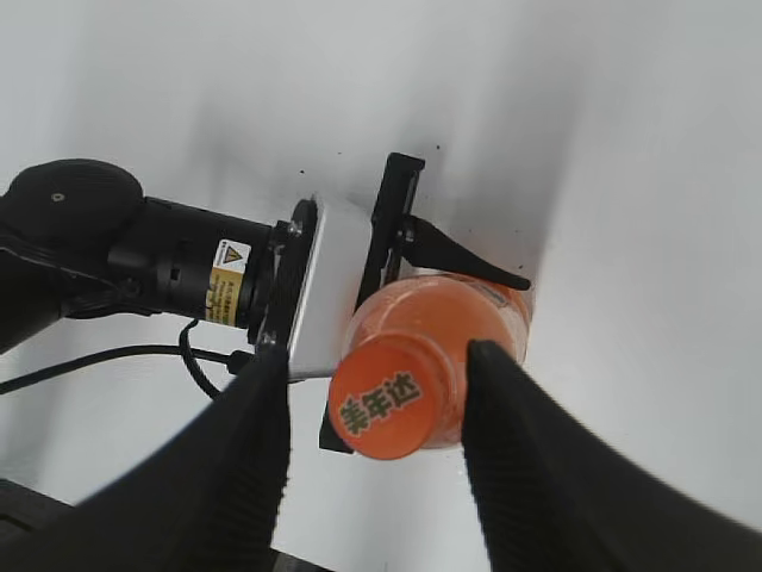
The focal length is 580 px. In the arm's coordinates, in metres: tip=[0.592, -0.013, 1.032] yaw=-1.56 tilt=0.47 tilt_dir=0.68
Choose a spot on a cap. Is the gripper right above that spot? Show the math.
Cap: at (381, 411)
Going straight down, the gripper lands at: (402, 364)
Gap right in the picture ≈ -0.004 m
Gap up in the picture ≈ -0.011 m
Picture right, in the arm's axes = (cos(yaw), sin(yaw)) = (cos(-1.56), sin(-1.56)) = (0.011, -1.000)
Picture up, in the arm's axes = (-sin(yaw), cos(yaw)) = (1.000, 0.011)
Move = gap right × picture right + gap up × picture up = -0.004 × (0.011, -1.000) + (-0.011) × (1.000, 0.011) = (-0.011, 0.004) m
Goal = tip + move = (0.592, -0.013) + (-0.011, 0.004) = (0.581, -0.009) m
Length of the move = √((-0.011)² + 0.004²) = 0.012 m
Lined up (within 0.02 m)? 0.012 < 0.02, so yes
